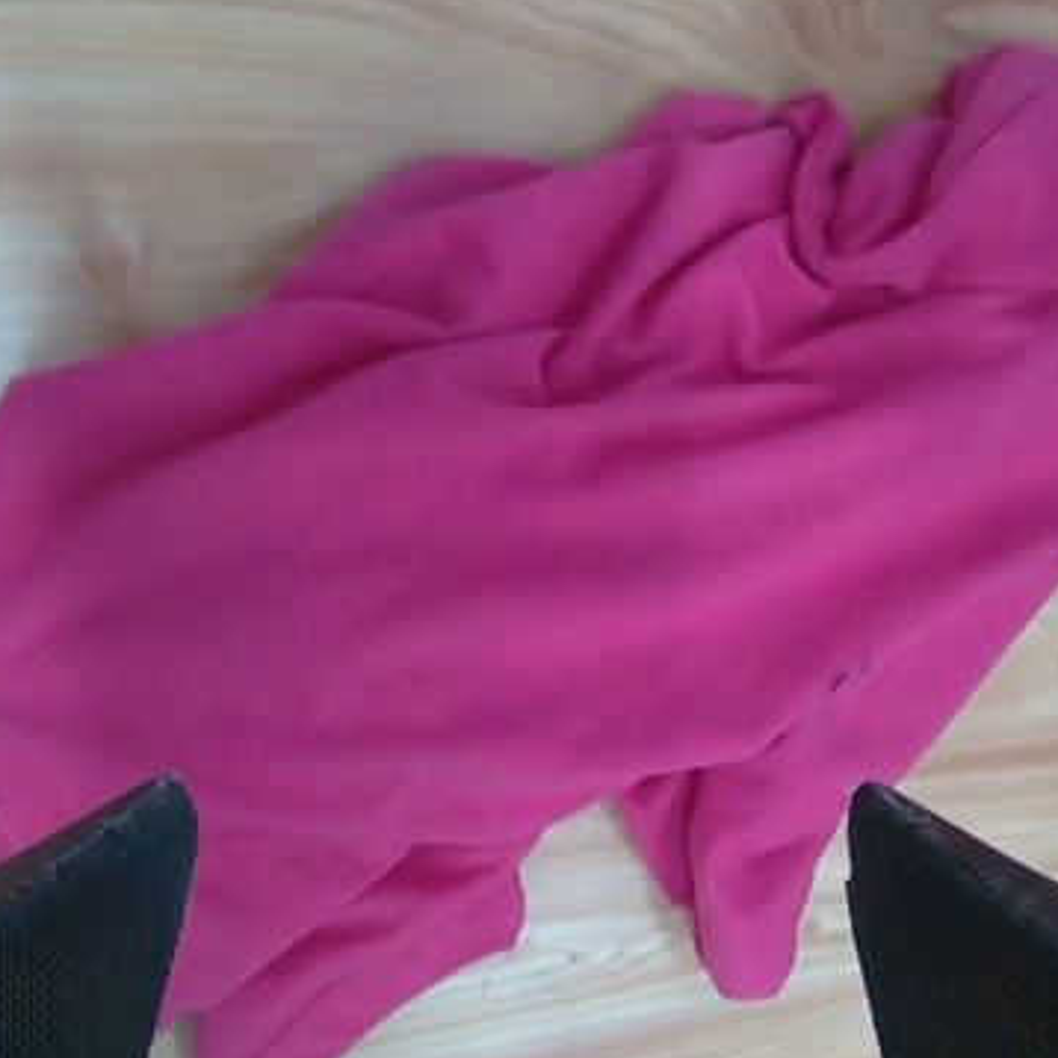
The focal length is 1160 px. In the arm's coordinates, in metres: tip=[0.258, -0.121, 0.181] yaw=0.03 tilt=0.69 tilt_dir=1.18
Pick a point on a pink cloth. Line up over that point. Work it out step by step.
Pink cloth: at (654, 474)
Where the gripper would land: (343, 611)
Offset right in the image ≈ 0.078 m
Offset up in the image ≈ 0.031 m
Image right, in the arm's axes = (cos(yaw), sin(yaw)) = (cos(0.03), sin(0.03)) = (1.000, 0.030)
Image up, in the arm's axes = (-sin(yaw), cos(yaw)) = (-0.030, 1.000)
Move = offset right × image right + offset up × image up = 0.078 × (1.000, 0.030) + 0.031 × (-0.030, 1.000) = (0.077, 0.033) m
Target = tip + move = (0.258, -0.121) + (0.077, 0.033) = (0.335, -0.088) m
Length of the move = √(0.077² + 0.033²) = 0.084 m
Lined up before moving (within 0.02 m)? 0.084 ≥ 0.02, so no
